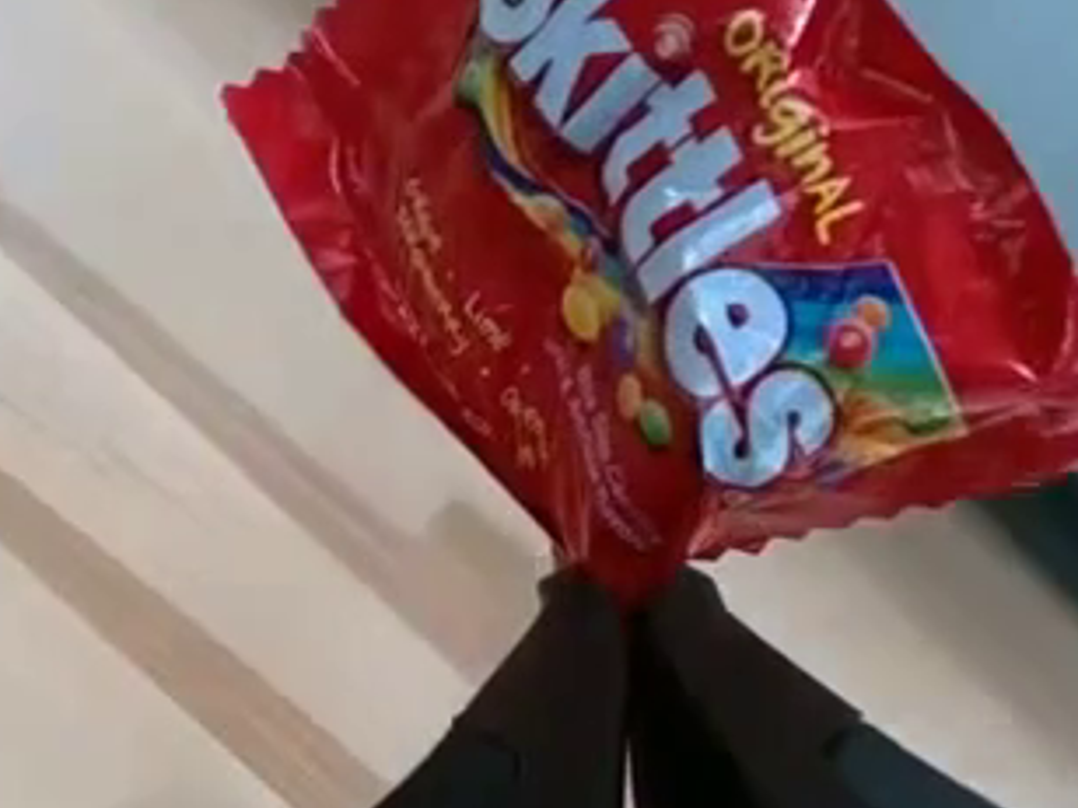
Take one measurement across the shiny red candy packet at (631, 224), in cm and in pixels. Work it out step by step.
Physical size ≈ 5.4 cm
Edge pixels: (383, 358), (936, 62)
Size in pixels = √((936 - 383)² + (358 - 62)²) = 627 px
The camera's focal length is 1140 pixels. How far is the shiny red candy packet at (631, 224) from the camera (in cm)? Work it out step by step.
Distance = focal length × physical size / size in pixels = 1140 × 5.4 / 627 = 9.8 cm
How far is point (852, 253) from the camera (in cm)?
8.8
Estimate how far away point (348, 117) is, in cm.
10.7
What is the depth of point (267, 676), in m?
0.22
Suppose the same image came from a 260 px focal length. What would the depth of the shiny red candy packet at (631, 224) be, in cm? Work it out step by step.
Distance = focal length × physical size / size in pixels = 260 × 5.4 / 627 = 2.2 cm
